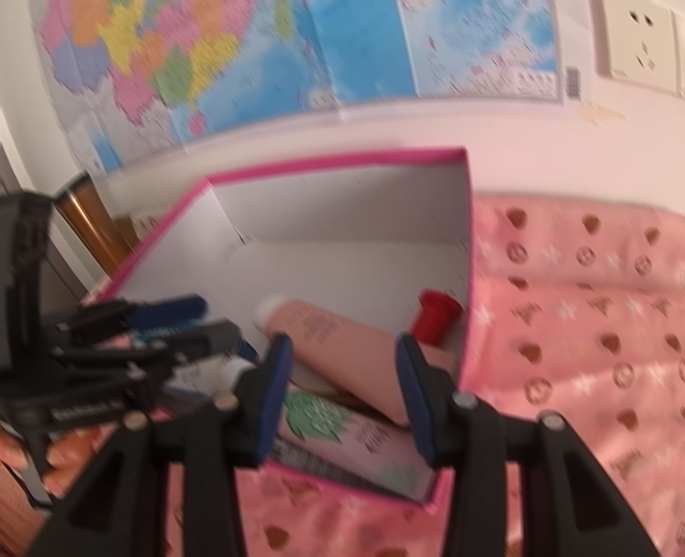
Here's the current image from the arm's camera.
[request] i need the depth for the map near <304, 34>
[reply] 21.8 centimetres.
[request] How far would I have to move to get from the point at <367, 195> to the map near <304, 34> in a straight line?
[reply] The distance is about 17.0 centimetres.
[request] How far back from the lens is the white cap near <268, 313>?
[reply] Roughly 25.2 centimetres.
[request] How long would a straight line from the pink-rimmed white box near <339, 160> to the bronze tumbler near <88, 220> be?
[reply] I'd say 42.7 centimetres.
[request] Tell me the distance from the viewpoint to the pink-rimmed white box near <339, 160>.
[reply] Approximately 26.7 centimetres.
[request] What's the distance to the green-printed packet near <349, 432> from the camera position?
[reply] Close to 16.2 centimetres.
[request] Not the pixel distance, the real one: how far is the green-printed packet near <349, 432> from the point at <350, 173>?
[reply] It's about 21.5 centimetres.
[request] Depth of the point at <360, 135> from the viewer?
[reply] Roughly 28.1 centimetres.
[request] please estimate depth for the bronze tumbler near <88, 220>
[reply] Estimated at 37.3 centimetres.
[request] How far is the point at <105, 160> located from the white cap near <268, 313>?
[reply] Somewhere around 54.8 centimetres.
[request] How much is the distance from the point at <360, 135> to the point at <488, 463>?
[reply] Best guess: 29.2 centimetres.
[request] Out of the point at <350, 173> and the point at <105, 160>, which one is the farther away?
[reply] It would be the point at <105, 160>.
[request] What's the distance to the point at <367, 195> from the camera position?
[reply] Looks like 28.5 centimetres.
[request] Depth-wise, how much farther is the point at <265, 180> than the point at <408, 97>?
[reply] Estimated 7.2 centimetres.
